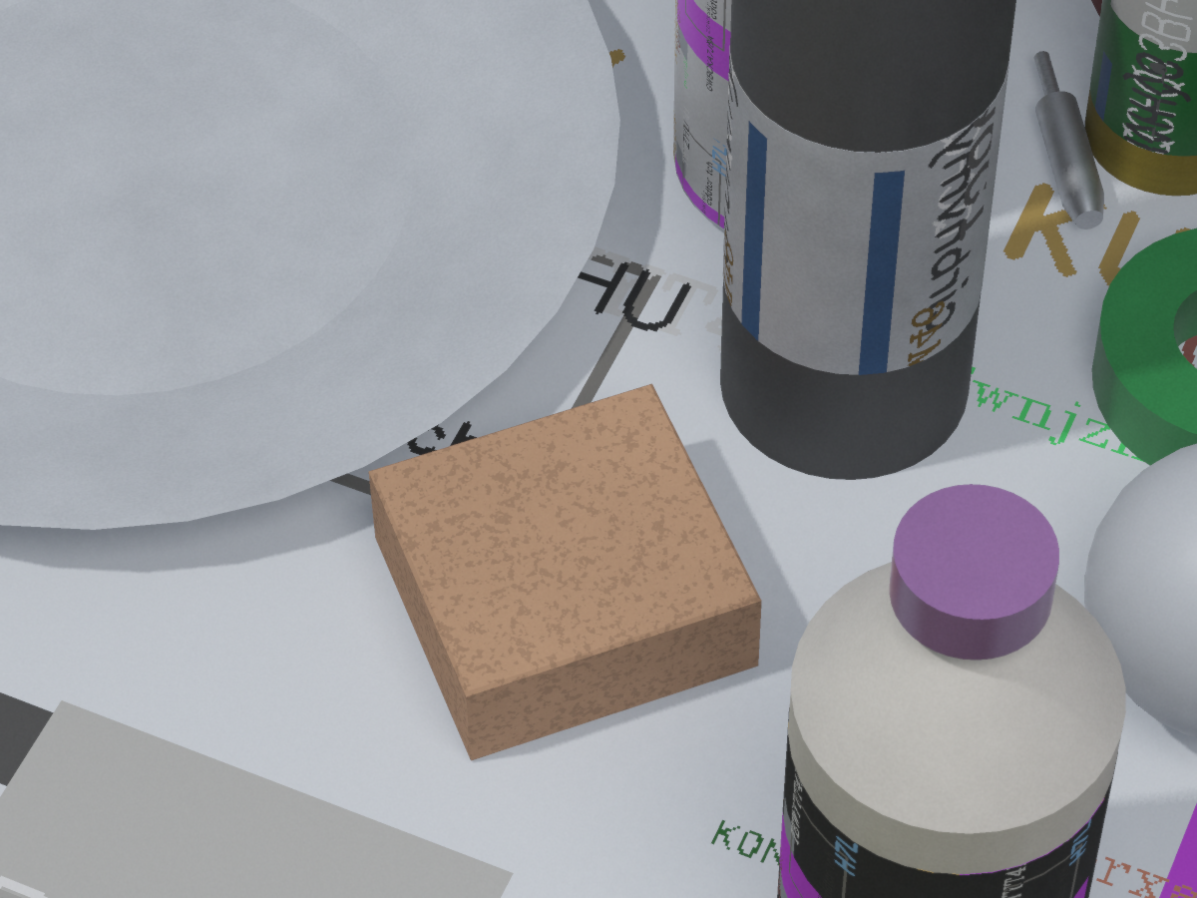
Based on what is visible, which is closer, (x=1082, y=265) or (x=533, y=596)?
(x=533, y=596)

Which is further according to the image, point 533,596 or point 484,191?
point 484,191

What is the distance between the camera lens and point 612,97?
34.54 inches

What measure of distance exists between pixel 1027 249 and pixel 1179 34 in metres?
0.07

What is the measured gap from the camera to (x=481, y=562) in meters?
0.78

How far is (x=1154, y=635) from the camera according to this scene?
0.75 meters

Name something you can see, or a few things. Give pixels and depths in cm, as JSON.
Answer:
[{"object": "plug", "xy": [1068, 150], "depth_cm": 87.9}]

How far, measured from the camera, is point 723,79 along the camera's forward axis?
83.0cm

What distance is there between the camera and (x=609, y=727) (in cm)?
79.0

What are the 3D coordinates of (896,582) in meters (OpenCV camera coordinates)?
(0.054, 0.024, 0.636)

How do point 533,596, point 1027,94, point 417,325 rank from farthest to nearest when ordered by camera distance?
1. point 1027,94
2. point 417,325
3. point 533,596

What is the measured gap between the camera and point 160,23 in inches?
36.11

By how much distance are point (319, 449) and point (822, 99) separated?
0.16 metres

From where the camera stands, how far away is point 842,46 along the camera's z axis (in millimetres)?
718

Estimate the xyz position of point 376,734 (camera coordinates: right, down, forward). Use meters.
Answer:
(-0.050, 0.064, 0.789)

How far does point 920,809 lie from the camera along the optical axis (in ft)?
2.14

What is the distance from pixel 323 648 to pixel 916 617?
20.8cm

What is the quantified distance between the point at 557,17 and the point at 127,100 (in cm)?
11.2
